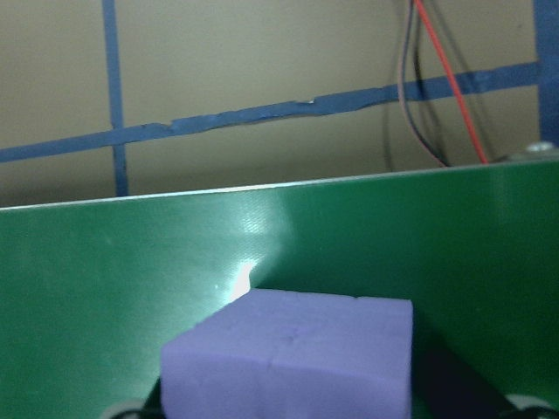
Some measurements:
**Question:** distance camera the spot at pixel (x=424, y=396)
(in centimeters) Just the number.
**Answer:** 13.6

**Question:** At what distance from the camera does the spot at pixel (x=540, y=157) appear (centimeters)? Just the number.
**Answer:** 17.6

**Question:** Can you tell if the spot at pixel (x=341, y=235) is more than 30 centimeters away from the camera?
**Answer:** Nope.

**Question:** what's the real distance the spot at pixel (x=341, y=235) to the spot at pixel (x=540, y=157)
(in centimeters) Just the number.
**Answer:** 10.3

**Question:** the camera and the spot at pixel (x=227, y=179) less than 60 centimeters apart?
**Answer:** Yep.

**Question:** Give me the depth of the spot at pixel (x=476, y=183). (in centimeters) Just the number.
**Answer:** 12.6

